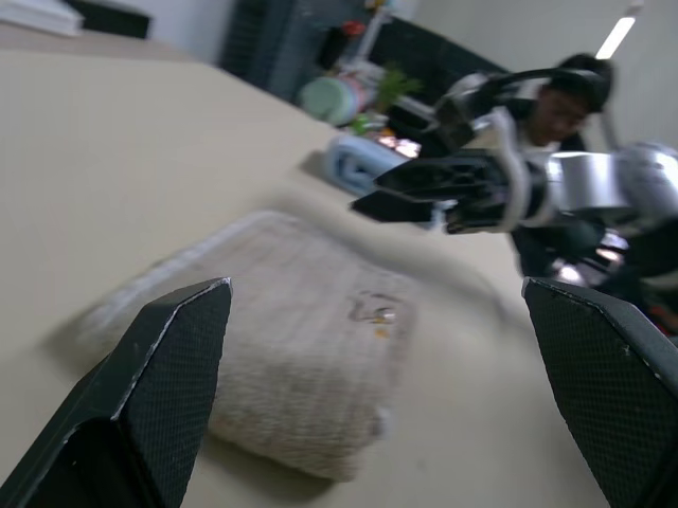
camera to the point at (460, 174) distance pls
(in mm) Approximately 276 millimeters.
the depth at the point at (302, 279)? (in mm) Roughly 226 millimeters.
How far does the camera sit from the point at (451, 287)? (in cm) Depth: 37.0 centimeters.
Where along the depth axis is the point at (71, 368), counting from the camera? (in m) 0.151 meters from the camera.
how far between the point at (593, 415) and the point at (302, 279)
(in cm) My estimate is 16.6 centimeters.
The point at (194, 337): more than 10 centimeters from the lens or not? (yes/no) No.
